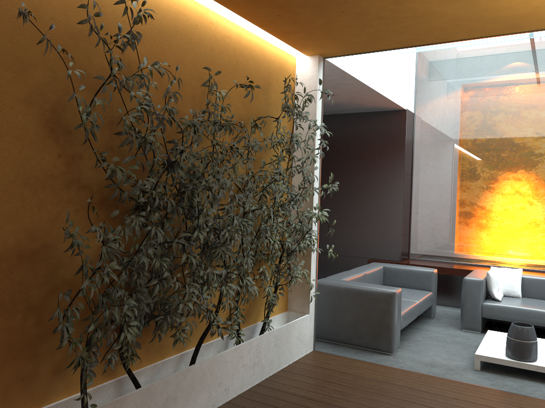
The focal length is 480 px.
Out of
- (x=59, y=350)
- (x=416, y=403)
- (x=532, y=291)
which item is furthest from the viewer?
(x=532, y=291)

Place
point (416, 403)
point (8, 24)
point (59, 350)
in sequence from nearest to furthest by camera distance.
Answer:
point (8, 24)
point (59, 350)
point (416, 403)

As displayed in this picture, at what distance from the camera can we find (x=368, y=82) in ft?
19.7

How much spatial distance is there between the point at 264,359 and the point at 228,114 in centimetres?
209

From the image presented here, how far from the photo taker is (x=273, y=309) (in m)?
4.67

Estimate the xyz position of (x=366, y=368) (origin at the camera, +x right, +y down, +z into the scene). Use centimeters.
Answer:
(87, 152, 441)

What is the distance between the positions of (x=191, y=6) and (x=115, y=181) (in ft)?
4.79

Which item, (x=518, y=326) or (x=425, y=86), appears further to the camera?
(x=425, y=86)

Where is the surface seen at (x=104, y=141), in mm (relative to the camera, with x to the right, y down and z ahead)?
(-1007, -373, 2862)

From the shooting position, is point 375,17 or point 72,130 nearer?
point 72,130

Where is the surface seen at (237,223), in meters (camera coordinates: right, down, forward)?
(-0.24, 0.13, 3.21)

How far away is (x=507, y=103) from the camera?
23.6ft

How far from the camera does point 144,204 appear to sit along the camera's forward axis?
2.93m

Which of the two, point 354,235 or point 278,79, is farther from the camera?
point 354,235

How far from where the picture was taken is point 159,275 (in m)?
3.11

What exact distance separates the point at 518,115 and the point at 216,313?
5.92m

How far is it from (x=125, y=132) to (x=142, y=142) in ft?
0.54

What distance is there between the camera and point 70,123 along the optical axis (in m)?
2.66

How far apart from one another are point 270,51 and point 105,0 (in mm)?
1896

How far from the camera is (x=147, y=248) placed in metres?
2.61

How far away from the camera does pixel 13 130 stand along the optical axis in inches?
94.0

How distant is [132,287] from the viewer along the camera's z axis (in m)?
2.81

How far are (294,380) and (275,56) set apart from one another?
294 cm
